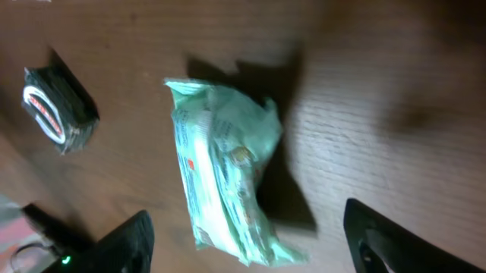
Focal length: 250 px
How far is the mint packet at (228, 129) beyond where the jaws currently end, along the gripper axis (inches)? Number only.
1.2

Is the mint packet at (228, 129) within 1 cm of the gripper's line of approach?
Nope.

